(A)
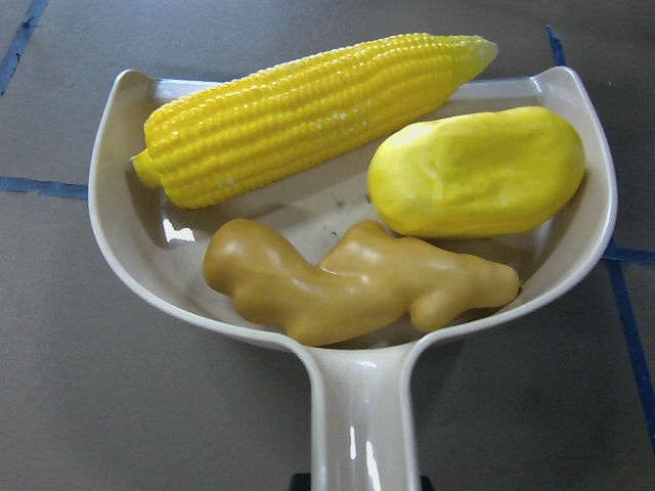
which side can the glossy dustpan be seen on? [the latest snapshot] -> Left.
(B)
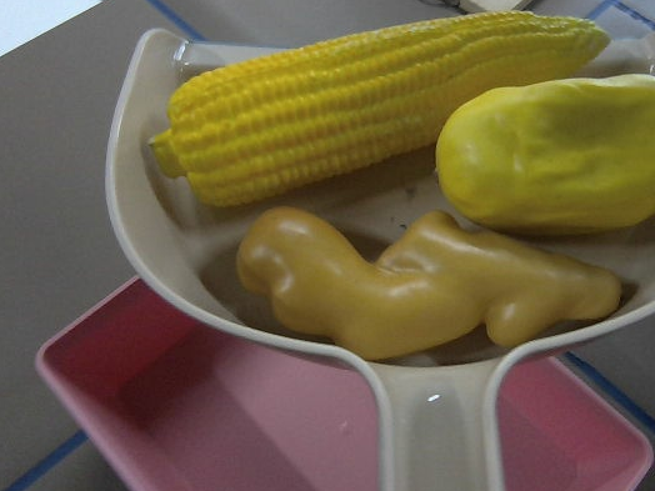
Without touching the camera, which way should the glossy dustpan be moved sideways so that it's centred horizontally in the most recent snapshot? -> Left.
